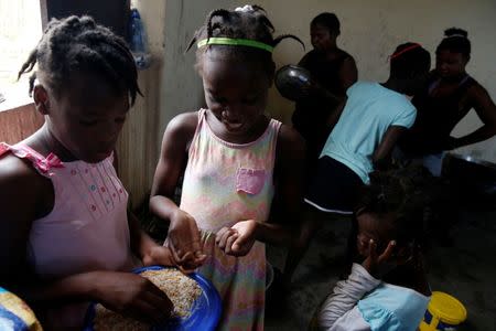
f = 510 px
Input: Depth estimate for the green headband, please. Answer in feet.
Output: 3
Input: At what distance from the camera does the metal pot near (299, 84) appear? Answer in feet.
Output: 6
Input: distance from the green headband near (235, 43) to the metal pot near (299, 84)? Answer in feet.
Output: 3
